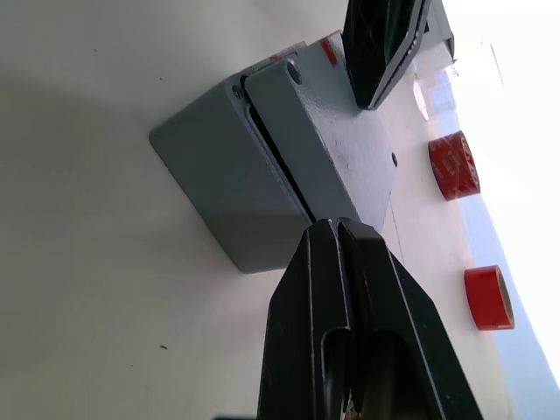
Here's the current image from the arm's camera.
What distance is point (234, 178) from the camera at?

4.6 in

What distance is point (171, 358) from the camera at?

4.3 in

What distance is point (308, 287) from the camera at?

2.5 in

